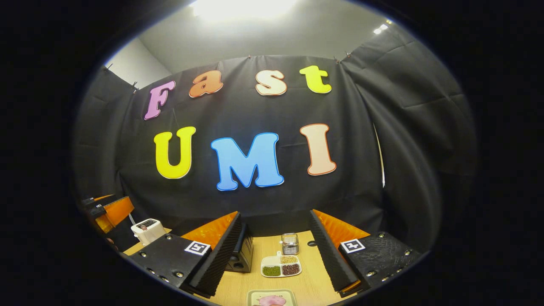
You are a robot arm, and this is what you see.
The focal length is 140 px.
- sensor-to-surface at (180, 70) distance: 661 mm
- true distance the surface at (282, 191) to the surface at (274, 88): 658 mm
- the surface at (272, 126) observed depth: 680 mm
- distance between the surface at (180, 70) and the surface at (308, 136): 1109 mm
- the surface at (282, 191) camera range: 656 mm
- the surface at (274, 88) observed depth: 711 mm
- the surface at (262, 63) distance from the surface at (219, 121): 561 mm
